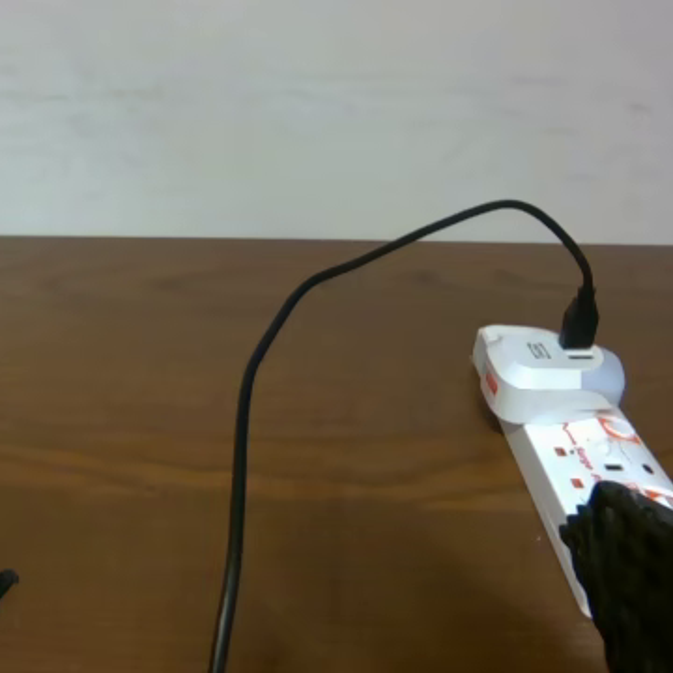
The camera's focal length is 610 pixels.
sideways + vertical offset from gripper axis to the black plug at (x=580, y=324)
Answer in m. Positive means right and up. (0.174, -0.060)
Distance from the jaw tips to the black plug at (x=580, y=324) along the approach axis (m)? 0.230
